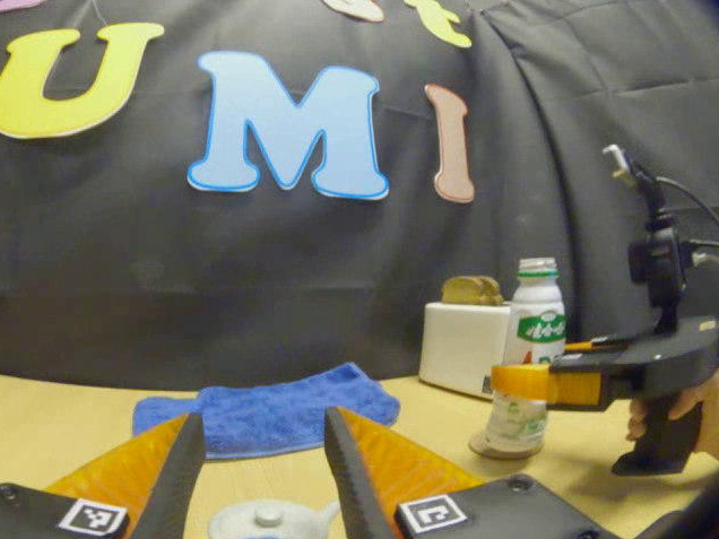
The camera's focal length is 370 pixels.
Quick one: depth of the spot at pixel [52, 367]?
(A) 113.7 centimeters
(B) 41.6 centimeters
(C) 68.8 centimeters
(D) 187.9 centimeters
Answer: B
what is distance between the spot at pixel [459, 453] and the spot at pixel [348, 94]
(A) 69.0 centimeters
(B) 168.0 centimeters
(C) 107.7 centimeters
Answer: A
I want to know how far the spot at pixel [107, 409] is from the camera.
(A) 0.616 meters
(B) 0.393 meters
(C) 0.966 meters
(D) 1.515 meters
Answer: B
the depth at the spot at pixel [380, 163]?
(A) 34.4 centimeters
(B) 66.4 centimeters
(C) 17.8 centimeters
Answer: B
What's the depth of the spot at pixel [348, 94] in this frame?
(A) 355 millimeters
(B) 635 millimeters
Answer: B
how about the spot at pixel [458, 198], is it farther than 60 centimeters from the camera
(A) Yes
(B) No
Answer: A
